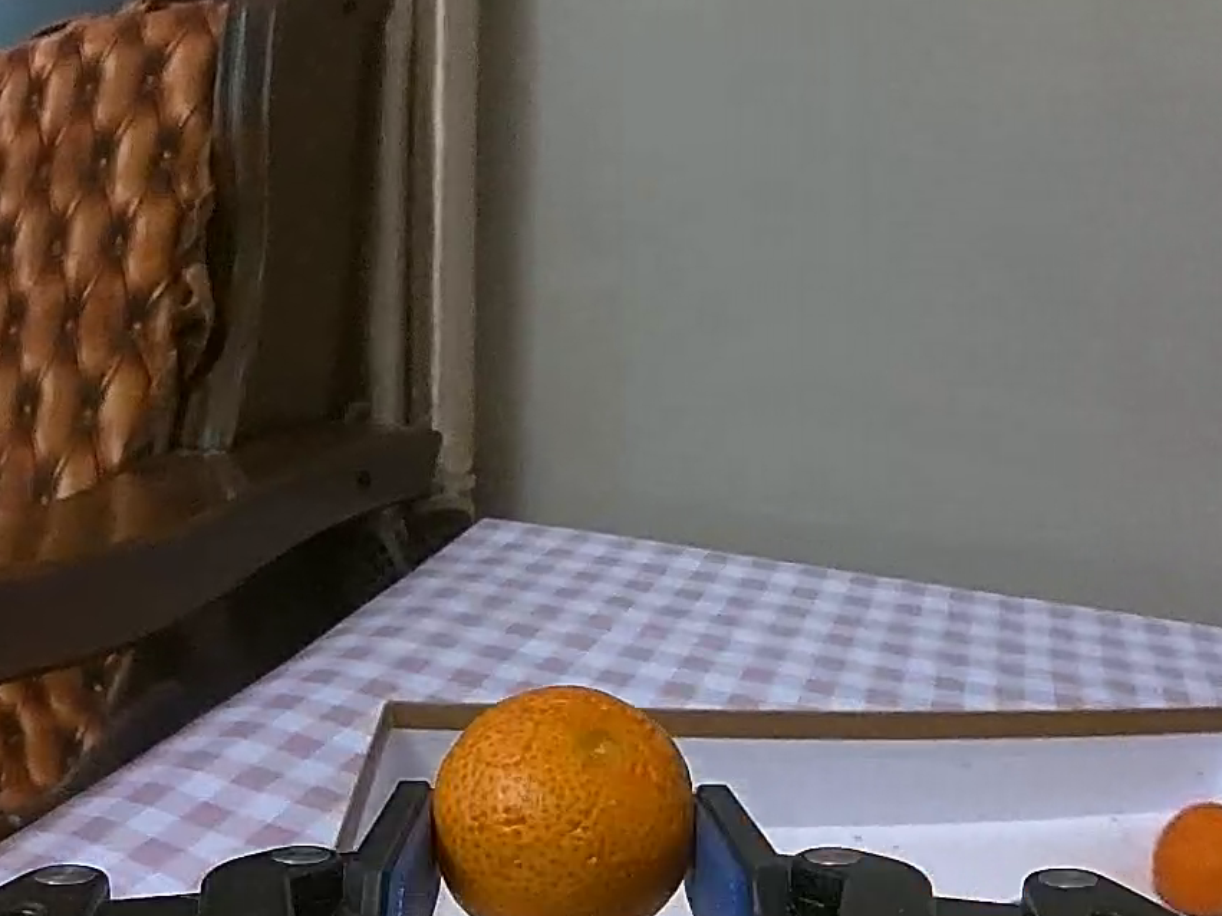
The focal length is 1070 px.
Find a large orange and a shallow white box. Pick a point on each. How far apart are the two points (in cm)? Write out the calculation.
Large orange: pixel (562, 800), depth: about 12.9 cm
Shallow white box: pixel (984, 800), depth: about 35.6 cm
Offset across the image: about 16.1 cm
Depth offset = 35.6 - 12.9 = 22.7 cm
Total distance = sqrt(offset across the image^2 + depth offset^2) = sqrt(16.1^2 + 22.7^2) = 27.8 cm
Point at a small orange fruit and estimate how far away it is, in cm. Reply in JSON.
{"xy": [1208, 852], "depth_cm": 29.3}
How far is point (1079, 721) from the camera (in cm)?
35.3
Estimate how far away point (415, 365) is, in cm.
69.4
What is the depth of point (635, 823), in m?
0.13
